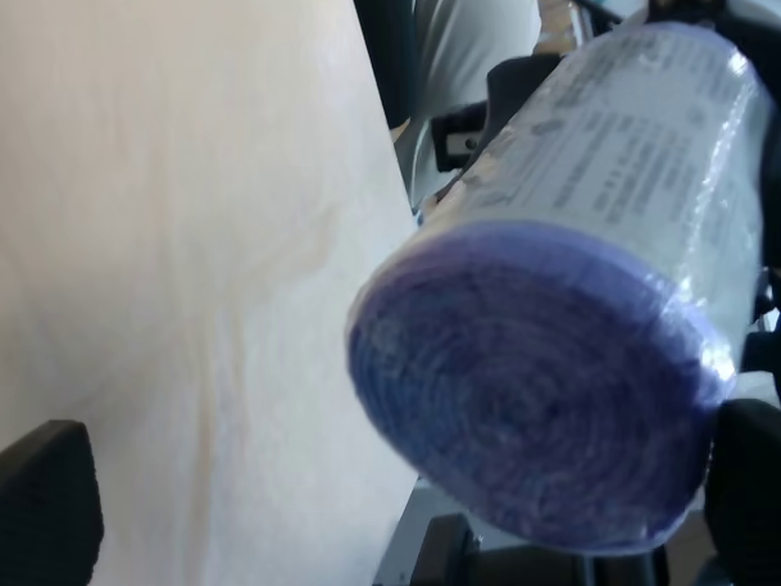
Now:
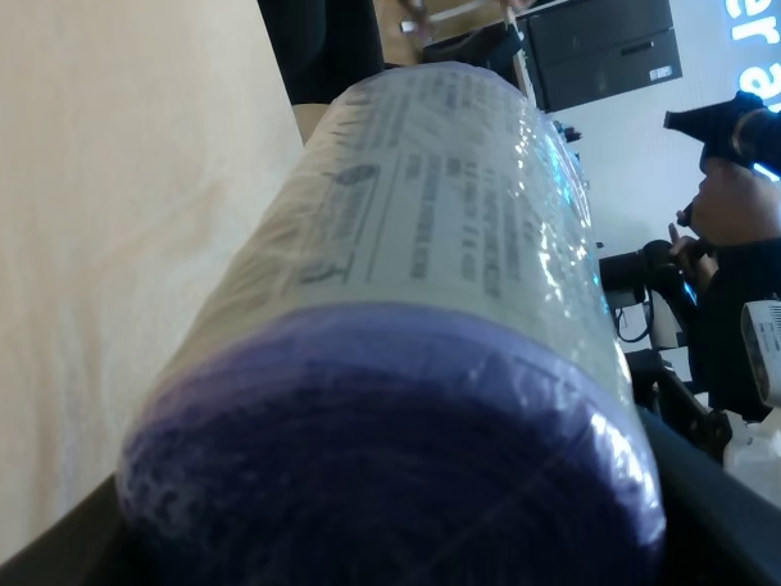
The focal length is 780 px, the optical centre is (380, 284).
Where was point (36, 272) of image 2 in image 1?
[198, 281]
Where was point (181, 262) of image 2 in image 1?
[304, 277]
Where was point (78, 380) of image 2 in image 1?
[228, 377]
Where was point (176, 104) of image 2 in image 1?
[300, 135]
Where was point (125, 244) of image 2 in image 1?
[262, 259]
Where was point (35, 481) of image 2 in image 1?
[197, 463]
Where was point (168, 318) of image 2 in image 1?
[295, 328]
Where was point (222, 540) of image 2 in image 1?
on the gripper
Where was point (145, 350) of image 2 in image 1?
[277, 355]
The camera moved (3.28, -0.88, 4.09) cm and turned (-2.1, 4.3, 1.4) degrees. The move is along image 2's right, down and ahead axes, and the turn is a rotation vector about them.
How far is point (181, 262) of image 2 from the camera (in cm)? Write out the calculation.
In image 1: (304, 277)
Lens distortion: small
Without the rotation = (304, 277) rotated by (2.1, -4.3, -1.4) degrees = (244, 251)
Parallax in x = 244 - 181 = 63 px
Pixels from centre = 244 - 380 = -136 px
Depth = (focal length * move right - pixels from centre * move ahead) / parallax = (780 * 3.28 - (-136) * 4.09) / 63 = (2558.4 - (-556.24)) / 63 = 3114.64 / 63 = 49.4 cm
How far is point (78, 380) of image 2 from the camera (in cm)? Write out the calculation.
In image 1: (228, 377)
Lens distortion: small
Without the rotation = (228, 377) rotated by (2.1, -4.3, -1.4) degrees = (169, 354)
Parallax in x = 169 - 78 = 91 px
Pixels from centre = 169 - 380 = -211 px
Depth = (focal length * move right - pixels from centre * move ahead) / parallax = (780 * 3.28 - (-211) * 4.09) / 91 = (2558.4 - (-862.99)) / 91 = 3421.39 / 91 = 37.6 cm
